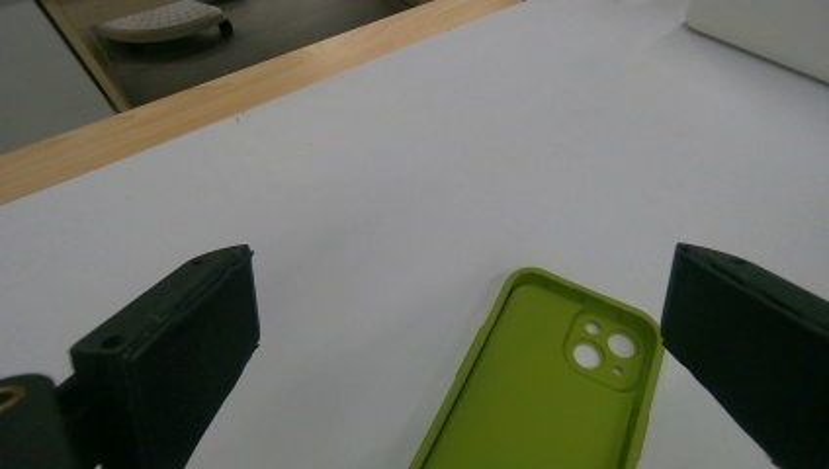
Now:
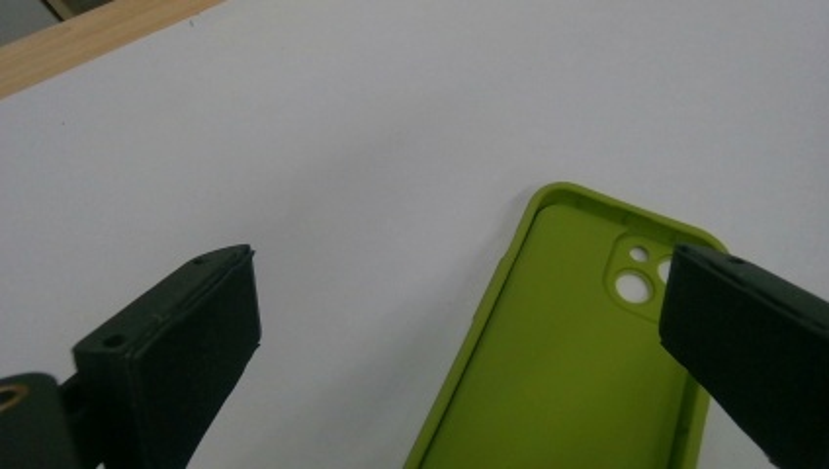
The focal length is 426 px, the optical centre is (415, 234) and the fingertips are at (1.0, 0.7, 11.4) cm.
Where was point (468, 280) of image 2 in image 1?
[453, 344]
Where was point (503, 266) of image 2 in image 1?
[482, 333]
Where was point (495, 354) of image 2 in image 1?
[473, 406]
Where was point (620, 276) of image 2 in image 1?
[577, 345]
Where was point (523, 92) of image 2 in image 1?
[503, 190]
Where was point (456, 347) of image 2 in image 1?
[441, 399]
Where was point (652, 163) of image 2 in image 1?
[606, 253]
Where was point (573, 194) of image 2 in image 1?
[541, 277]
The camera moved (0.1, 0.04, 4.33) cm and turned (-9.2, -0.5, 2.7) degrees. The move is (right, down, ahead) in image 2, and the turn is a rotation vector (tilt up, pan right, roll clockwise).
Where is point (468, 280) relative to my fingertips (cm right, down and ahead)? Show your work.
In image 1: (453, 344)
Lens distortion: small
With the camera's turn undone = (453, 344) rotated by (9.2, 0.5, -2.7) degrees = (459, 272)
Parallax in x = 459 - 468 = -9 px, too small to triangulate
Depth ≈ 16.9 cm
Right of the camera = (x - centre x) * depth / focal length = (468 - 415) * 16.9 / 426 = 2.1 cm
Down from the camera = (y - centre y) * depth / focal length = (280 - 234) * 16.9 / 426 = 1.8 cm
From the fingertips = (right, down, depth) - fingertips = (2.1, 1.8, 16.9) - (1.0, 0.7, 11.4) = (1.1, 1.1, 5.5) cm
Would closing now pinch that exact spot? no
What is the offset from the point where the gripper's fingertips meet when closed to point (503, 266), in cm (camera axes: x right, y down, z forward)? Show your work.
In image 1: (482, 333)
Lens distortion: small
With the camera's turn undone = (482, 333) rotated by (9.2, 0.5, -2.7) degrees = (487, 260)
Parallax in x = 487 - 503 = -16 px
Pixels from centre = 487 - 415 = 72 px
Depth = (focal length * move right - pixels from centre * move ahead) / parallax = (426 * 0.1 - 72 * 4.33) / (-16) = (42.6 - 311.76) / (-16) = -269.16 / (-16) = 16.8 cm
Right of the camera = (x - centre x) * depth / focal length = (503 - 415) * 16.8 / 426 = 3.5 cm
Down from the camera = (y - centre y) * depth / focal length = (266 - 234) * 16.8 / 426 = 1.3 cm
From the fingertips = (right, down, depth) - fingertips = (3.5, 1.3, 16.8) - (1.0, 0.7, 11.4) = (2.5, 0.6, 5.4) cm
Would closing now pinch that exact spot? no
